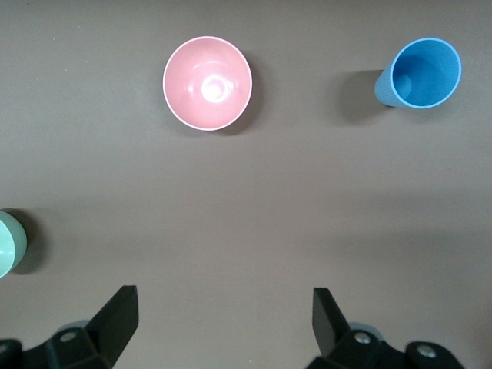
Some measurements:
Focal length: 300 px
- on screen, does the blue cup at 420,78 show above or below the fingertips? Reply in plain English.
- In the photo, the blue cup at 420,78 is above the fingertips.
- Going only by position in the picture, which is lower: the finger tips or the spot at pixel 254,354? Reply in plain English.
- The spot at pixel 254,354 is lower in the picture.
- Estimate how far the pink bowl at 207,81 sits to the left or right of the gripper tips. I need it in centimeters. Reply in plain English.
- Relative to the jaws, the side-to-side position of the pink bowl at 207,81 is 5.2 centimeters to the left.
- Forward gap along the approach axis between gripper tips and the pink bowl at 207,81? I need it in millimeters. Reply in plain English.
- The gripper's remaining advance to be level with the pink bowl at 207,81 is 349 millimeters.
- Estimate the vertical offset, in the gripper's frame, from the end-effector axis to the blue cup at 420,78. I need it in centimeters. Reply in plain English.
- The up/down move of the end effector in its own frame that lines it up with the blue cup at 420,78 is 18.5 centimeters up.
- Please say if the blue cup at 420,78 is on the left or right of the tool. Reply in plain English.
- From the hand's current position, the blue cup at 420,78 is to the right.
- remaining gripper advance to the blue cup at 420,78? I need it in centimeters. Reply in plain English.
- Along the gripper's pointing direction, the blue cup at 420,78 lies ahead of the fingertips by 29.1 centimeters.
